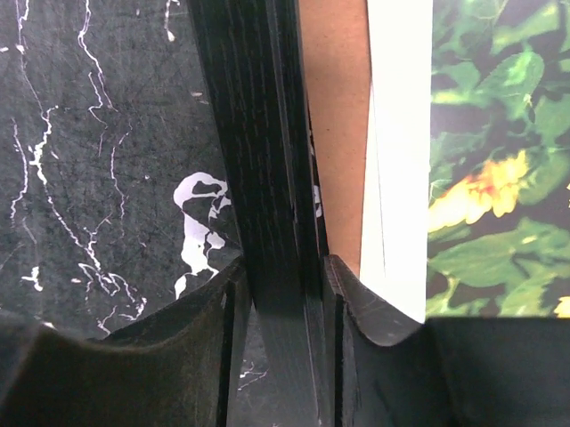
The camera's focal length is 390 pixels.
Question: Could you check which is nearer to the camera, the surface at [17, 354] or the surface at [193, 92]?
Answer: surface at [17, 354]

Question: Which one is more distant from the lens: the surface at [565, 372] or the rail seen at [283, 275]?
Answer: rail seen at [283, 275]

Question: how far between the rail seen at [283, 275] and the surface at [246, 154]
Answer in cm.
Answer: 4.7

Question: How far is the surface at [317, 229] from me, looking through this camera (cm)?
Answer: 13.1

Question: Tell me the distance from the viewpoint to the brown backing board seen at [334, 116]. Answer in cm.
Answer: 12.0

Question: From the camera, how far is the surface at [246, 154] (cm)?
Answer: 11.1

